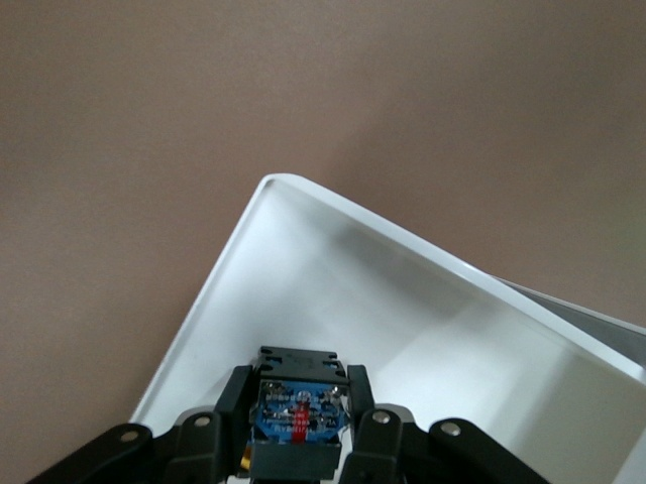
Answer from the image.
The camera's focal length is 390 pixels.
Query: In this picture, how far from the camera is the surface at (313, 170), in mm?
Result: 296 mm
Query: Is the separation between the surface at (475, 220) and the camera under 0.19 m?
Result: nope
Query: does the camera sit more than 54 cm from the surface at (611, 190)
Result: nope
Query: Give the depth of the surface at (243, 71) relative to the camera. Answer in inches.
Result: 10.7 in
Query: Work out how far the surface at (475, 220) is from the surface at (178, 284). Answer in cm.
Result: 24.8 cm
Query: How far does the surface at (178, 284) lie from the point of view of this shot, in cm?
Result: 28.7 cm
